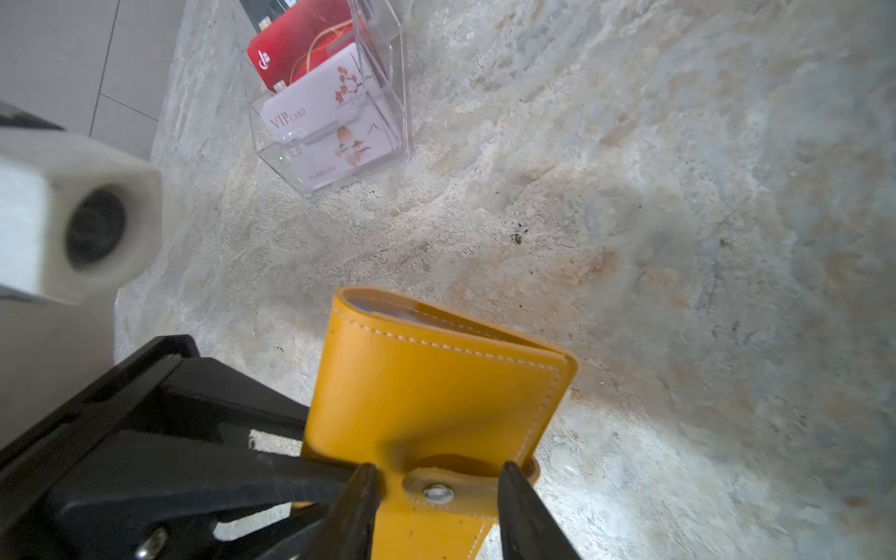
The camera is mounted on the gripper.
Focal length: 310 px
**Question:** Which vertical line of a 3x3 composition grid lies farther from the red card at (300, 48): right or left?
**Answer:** Right.

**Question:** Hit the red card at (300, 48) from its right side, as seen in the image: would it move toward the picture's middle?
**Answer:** No.

